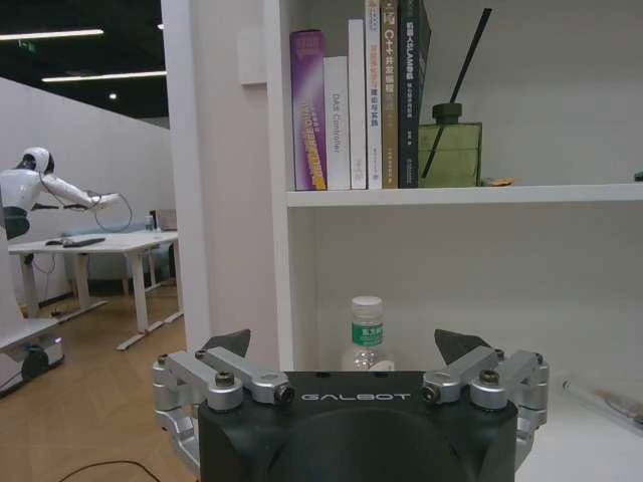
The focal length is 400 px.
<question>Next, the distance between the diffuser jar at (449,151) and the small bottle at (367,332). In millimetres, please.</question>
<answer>276 mm</answer>
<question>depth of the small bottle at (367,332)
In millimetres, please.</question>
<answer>501 mm</answer>
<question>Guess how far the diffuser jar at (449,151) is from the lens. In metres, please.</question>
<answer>0.551 m</answer>
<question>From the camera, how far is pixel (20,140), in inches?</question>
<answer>140.1 in</answer>
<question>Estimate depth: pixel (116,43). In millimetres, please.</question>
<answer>5820 mm</answer>
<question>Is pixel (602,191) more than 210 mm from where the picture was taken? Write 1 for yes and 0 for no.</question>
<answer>1</answer>
